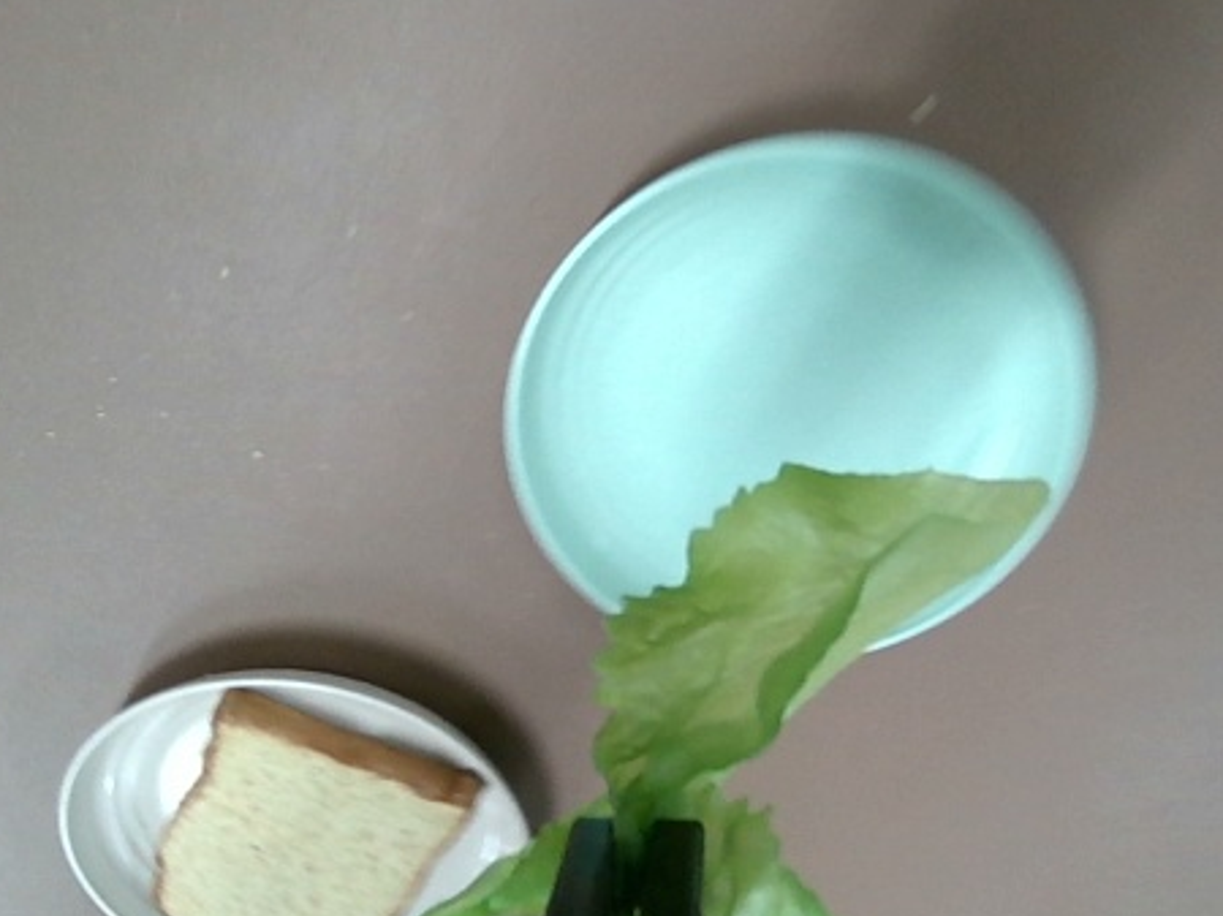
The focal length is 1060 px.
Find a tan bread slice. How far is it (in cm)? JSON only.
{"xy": [313, 824], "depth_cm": 44.8}
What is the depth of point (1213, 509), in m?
0.415
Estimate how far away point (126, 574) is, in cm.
41.1
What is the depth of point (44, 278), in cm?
35.0
